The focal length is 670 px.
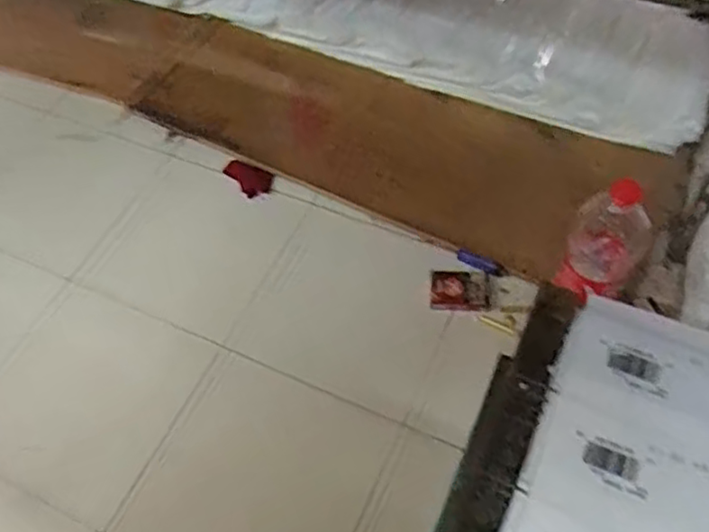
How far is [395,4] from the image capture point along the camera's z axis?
1.319m

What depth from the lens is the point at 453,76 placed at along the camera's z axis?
1256 millimetres

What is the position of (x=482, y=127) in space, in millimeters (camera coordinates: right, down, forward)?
(243, -263, 1269)

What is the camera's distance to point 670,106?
3.846 ft

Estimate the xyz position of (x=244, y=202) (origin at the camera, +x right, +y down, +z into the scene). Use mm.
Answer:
(-196, -114, 1185)

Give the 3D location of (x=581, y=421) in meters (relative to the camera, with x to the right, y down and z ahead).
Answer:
(0.207, 0.142, 0.611)

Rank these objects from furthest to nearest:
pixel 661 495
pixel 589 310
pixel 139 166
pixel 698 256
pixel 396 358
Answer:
1. pixel 139 166
2. pixel 396 358
3. pixel 698 256
4. pixel 589 310
5. pixel 661 495

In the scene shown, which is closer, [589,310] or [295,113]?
[589,310]

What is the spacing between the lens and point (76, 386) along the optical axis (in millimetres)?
1061

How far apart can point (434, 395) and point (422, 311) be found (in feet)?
0.455

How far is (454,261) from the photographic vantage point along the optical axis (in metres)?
1.084

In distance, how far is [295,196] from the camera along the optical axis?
3.835 feet

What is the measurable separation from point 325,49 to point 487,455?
0.864 metres

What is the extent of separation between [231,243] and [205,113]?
30.3 cm

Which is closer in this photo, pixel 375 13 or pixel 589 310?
pixel 589 310

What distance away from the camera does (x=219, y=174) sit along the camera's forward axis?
1209 millimetres

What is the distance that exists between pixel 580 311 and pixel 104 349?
75.3cm

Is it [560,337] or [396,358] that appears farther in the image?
[396,358]

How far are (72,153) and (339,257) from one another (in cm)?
63.6

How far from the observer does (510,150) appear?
124.6 centimetres

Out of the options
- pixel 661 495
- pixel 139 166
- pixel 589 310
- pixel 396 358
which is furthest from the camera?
pixel 139 166

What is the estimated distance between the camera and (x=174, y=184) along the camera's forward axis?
1.222m

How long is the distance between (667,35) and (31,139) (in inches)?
50.87
